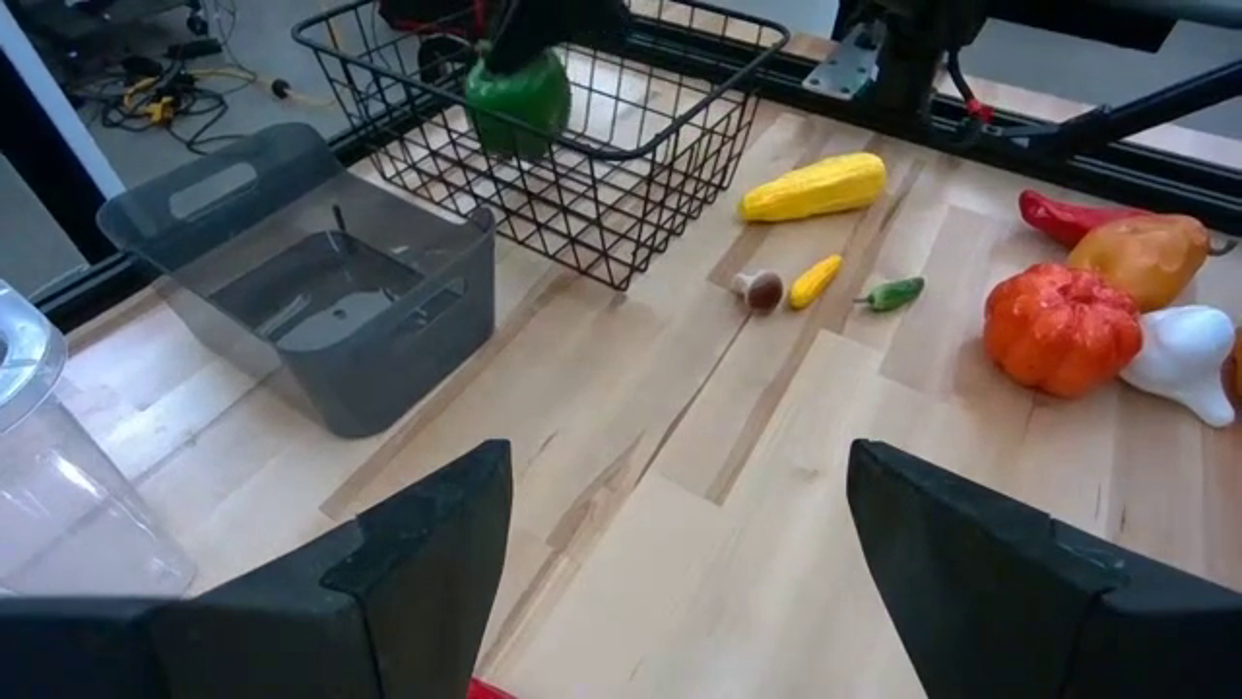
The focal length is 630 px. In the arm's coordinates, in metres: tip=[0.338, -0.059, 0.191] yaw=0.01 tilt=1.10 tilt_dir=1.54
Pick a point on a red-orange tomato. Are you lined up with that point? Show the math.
Red-orange tomato: pixel (1062, 332)
Spot straight below the gripper: below the picture
Offset right in the picture ≈ 0.248 m
Offset up in the picture ≈ 0.190 m
Picture right, in the arm's axes = (cos(yaw), sin(yaw)) = (cos(0.01), sin(0.01)) = (1.000, 0.010)
Picture up, in the arm's axes = (-sin(yaw), cos(yaw)) = (-0.010, 1.000)
Move = offset right · picture right + offset up · picture up = 0.248 · (1.000, 0.010) + 0.190 · (-0.010, 1.000) = (0.246, 0.192) m
Target = tip + move = (0.338, -0.059) + (0.246, 0.192) = (0.584, 0.133) m
Length of the move = √(0.246² + 0.192²) = 0.312 m
Lined up (within 0.02 m)? 0.312 ≥ 0.02, so no
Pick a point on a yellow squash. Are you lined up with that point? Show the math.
Yellow squash: pixel (835, 185)
Spot straight below the gripper: below the picture
Offset right in the picture ≈ 0.162 m
Offset up in the picture ≈ 0.362 m
Picture right, in the arm's axes = (cos(yaw), sin(yaw)) = (cos(0.01), sin(0.01)) = (1.000, 0.010)
Picture up, in the arm's axes = (-sin(yaw), cos(yaw)) = (-0.010, 1.000)
Move = offset right · picture right + offset up · picture up = 0.162 · (1.000, 0.010) + 0.362 · (-0.010, 1.000) = (0.158, 0.364) m
Target = tip + move = (0.338, -0.059) + (0.158, 0.364) = (0.496, 0.305) m
Length of the move = √(0.158² + 0.364²) = 0.397 m
Lined up (within 0.02 m)? 0.397 ≥ 0.02, so no
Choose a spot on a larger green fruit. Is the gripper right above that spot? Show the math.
Larger green fruit: pixel (528, 96)
Spot straight below the gripper: below the picture
Offset right in the picture ≈ -0.072 m
Offset up in the picture ≈ 0.380 m
Picture right, in the arm's axes = (cos(yaw), sin(yaw)) = (cos(0.01), sin(0.01)) = (1.000, 0.010)
Picture up, in the arm's axes = (-sin(yaw), cos(yaw)) = (-0.010, 1.000)
Move = offset right · picture right + offset up · picture up = -0.072 · (1.000, 0.010) + 0.380 · (-0.010, 1.000) = (-0.076, 0.379) m
Target = tip + move = (0.338, -0.059) + (-0.076, 0.379) = (0.262, 0.320) m
Length of the move = √((-0.076)² + 0.379²) = 0.387 m
Lined up (within 0.02 m)? 0.387 ≥ 0.02, so no
